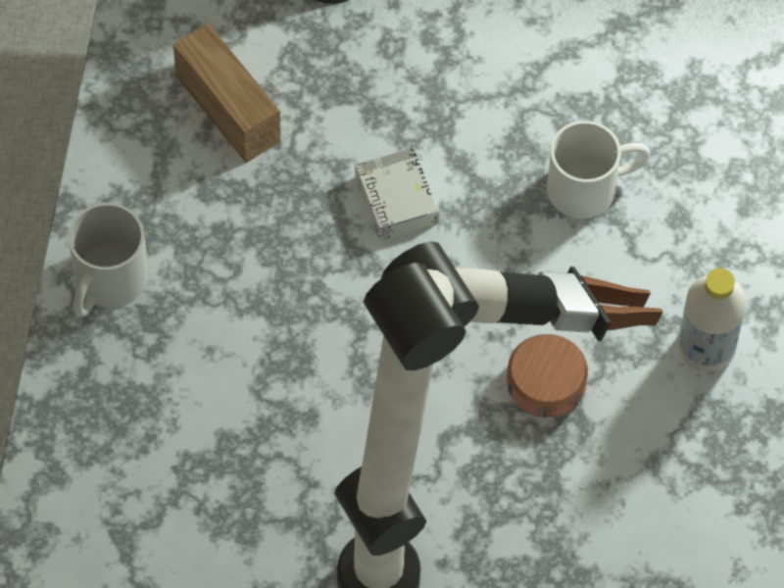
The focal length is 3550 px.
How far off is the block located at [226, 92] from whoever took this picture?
The camera is 3.84 m from the block located at [226, 92].
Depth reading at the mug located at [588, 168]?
About 3.88 m from the camera.
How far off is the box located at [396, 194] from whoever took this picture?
3.84 m.
